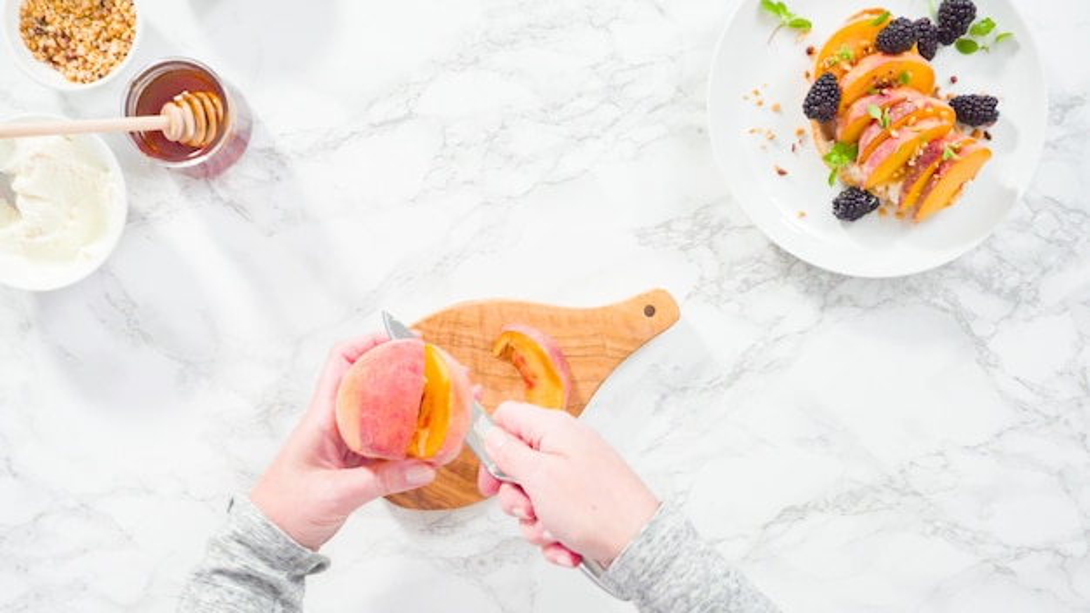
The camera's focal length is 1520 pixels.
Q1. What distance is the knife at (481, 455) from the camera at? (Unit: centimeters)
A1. 92 centimeters

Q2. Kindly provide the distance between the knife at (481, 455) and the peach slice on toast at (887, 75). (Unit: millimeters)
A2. 368 millimeters

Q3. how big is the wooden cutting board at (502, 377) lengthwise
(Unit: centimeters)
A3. 23 centimeters

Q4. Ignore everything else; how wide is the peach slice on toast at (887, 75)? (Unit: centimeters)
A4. 2 centimeters

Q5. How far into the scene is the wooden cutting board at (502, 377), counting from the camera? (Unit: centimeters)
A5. 102 centimeters

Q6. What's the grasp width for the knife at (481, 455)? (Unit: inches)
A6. 1 inch

